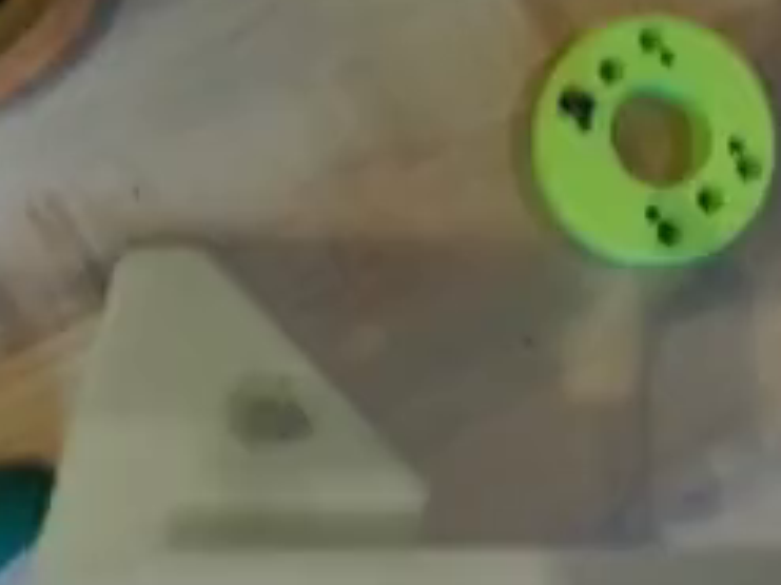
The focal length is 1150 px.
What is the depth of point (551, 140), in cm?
40.6
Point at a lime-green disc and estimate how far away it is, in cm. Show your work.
Location: (643, 222)
Edges: (652, 17), (652, 264)
Size in pixels = 264 - 17 = 247 px
Actual size: about 8.9 cm
Depth = focal length * actual size / size in pixels = 1150 * 8.9 / 247 = 41.4 cm
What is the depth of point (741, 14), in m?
0.44
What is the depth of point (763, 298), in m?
0.42
